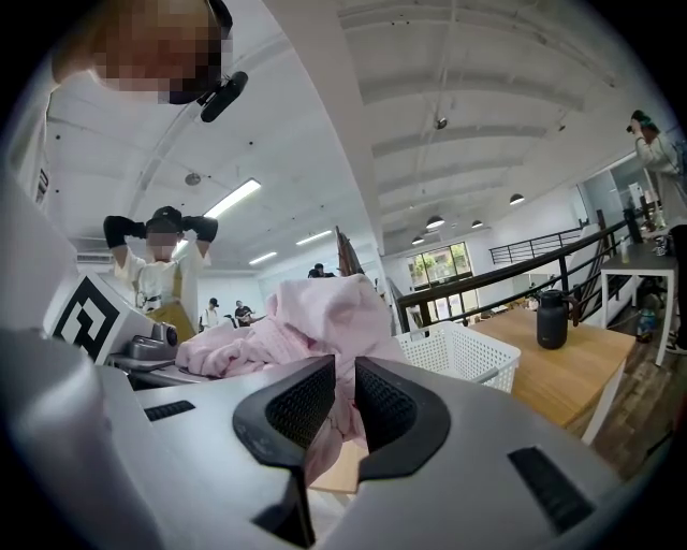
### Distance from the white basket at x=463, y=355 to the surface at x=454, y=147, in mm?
Roughly 4642mm.

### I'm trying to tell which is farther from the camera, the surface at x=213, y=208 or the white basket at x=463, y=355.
The surface at x=213, y=208.

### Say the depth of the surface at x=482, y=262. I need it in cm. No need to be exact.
Roughly 583cm.

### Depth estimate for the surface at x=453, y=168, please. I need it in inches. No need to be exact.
Roughly 144in.

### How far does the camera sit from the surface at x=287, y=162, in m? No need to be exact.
Roughly 2.57m.

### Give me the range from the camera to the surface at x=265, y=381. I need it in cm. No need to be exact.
Roughly 7cm.

